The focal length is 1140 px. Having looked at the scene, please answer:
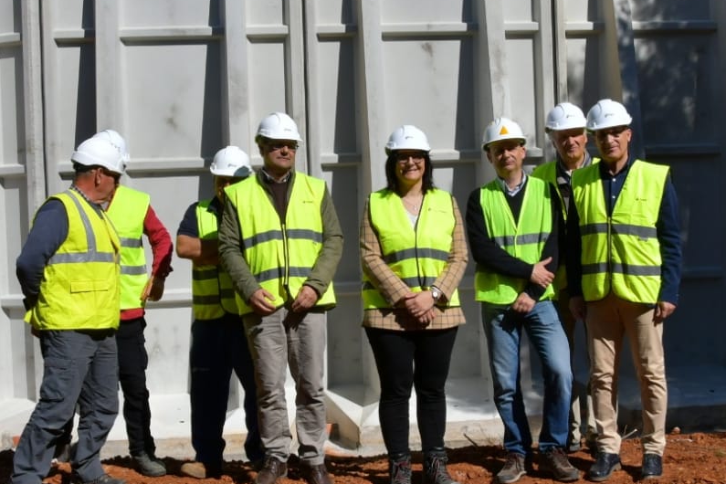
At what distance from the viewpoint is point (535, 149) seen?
8.69 meters

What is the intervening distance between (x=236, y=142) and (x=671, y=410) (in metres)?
3.75

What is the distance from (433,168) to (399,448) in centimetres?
278

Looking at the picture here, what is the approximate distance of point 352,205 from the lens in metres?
8.77

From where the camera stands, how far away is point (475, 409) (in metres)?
8.59

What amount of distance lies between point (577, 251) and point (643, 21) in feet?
9.82

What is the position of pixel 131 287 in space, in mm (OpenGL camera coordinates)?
(-1369, -267, -6829)

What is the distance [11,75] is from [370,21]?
2.77 metres

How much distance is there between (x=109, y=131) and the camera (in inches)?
266

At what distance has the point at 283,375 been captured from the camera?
6.46 m

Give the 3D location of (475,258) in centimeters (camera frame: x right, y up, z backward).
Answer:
(65, -10, -655)

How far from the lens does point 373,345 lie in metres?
6.39

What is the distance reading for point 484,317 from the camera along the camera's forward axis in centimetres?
672

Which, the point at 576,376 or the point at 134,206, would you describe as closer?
the point at 134,206

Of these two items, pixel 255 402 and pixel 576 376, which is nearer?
pixel 255 402

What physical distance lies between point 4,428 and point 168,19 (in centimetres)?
329

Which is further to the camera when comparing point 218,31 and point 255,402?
point 218,31

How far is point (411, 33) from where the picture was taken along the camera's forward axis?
342 inches

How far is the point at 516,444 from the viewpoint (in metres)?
6.71

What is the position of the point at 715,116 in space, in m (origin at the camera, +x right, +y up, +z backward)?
(2.82, 1.00, -9.05)

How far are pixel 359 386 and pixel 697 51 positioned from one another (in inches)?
149
